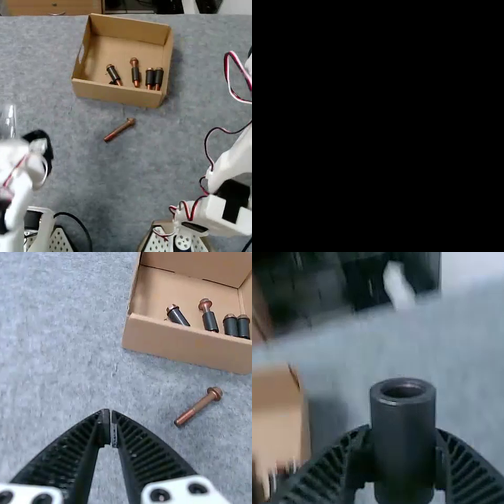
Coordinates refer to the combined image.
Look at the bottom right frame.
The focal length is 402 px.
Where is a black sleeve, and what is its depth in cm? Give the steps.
Position in the image: (403, 419)
Opposite edges: (373, 444), (436, 444)
Size in the image = 436 - 373 = 63 px
Real size ≈ 1.9 cm
Distance from the camera = focal length · real size / size in the image = 402 · 1.9 / 63 = 12.1 cm
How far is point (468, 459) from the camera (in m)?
0.115
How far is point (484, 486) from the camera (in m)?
0.102
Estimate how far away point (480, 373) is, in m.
0.452
